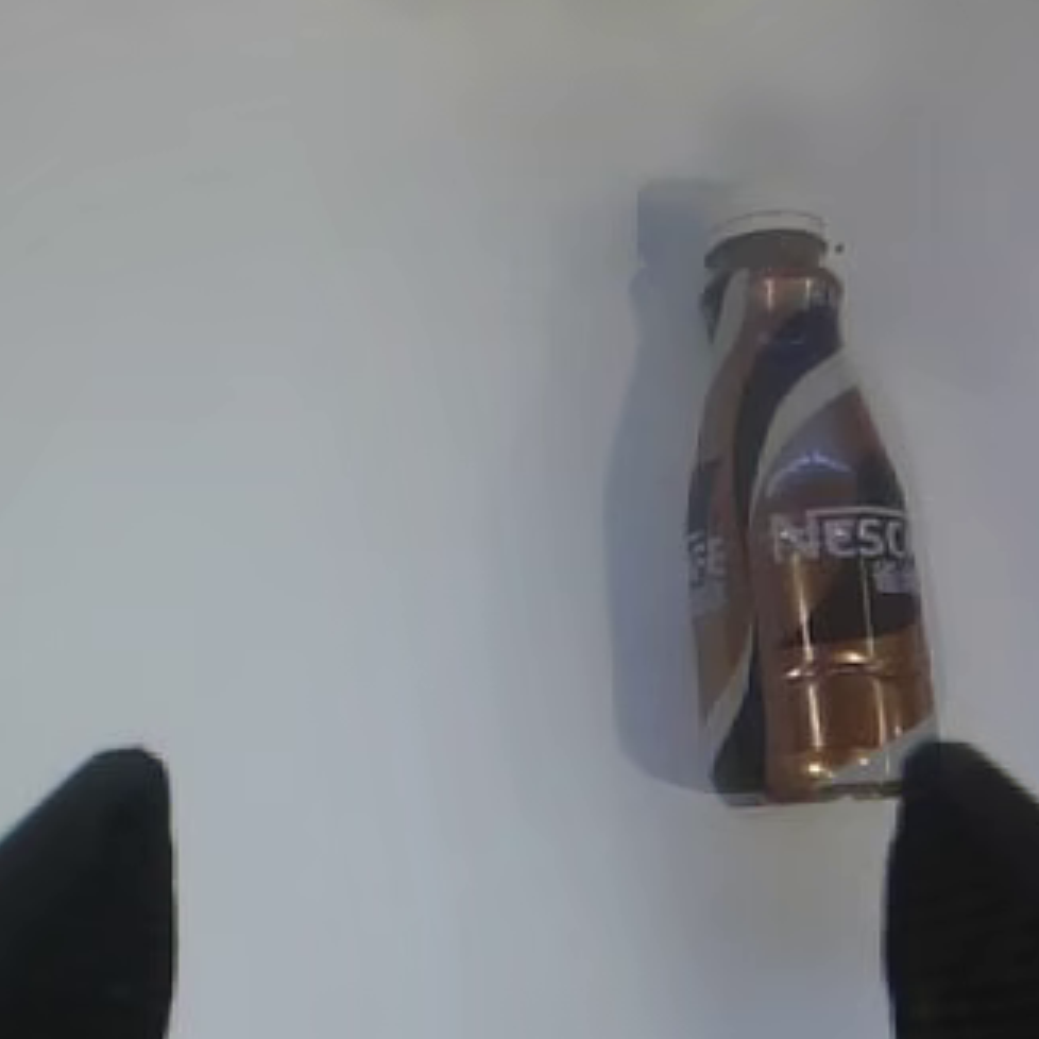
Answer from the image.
Input: Ignore everything else; how wide is the coffee in centimetres?
Output: 6
Input: Depth to the coffee, please. In centimetres, please.
Output: 38
Input: how long the coffee is in centimetres?
Output: 15
